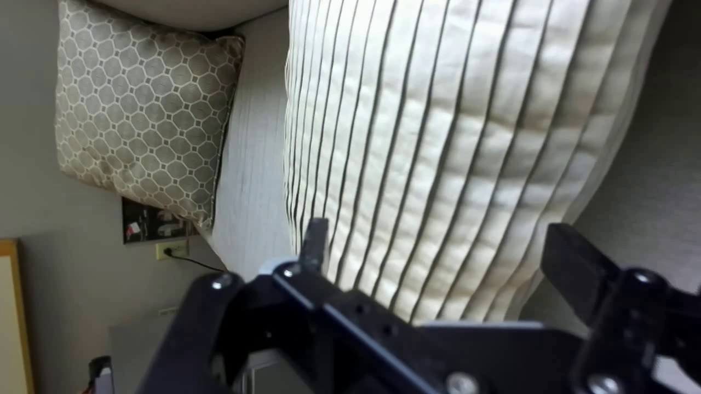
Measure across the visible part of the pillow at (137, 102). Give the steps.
Physical size ≈ 39.8 cm
Edge pixels: (121, 194), (151, 25)
Apparent size = √((151 - 121)² + (194 - 25)²) = 172 px
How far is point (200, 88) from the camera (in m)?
0.845
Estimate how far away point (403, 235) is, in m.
0.236
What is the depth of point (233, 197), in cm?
94.7
